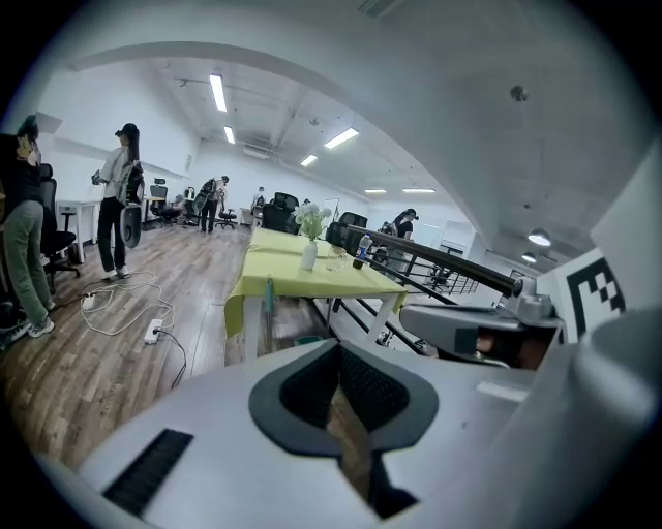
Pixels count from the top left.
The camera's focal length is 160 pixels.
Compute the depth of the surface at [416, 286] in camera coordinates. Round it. Approx. 90 centimeters.
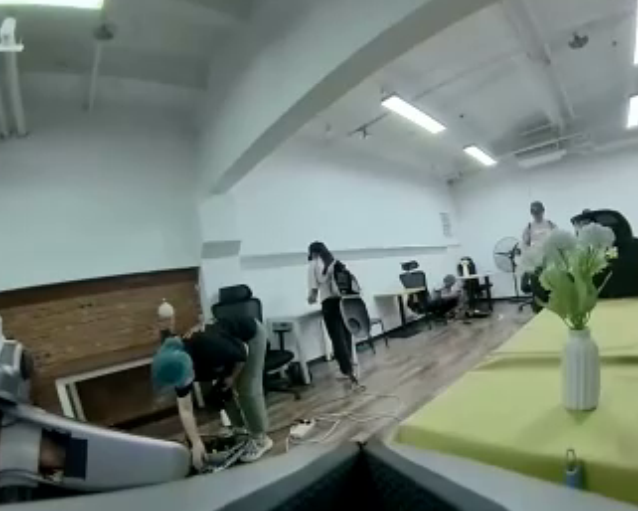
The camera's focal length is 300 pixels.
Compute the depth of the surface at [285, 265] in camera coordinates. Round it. Approx. 365 centimeters.
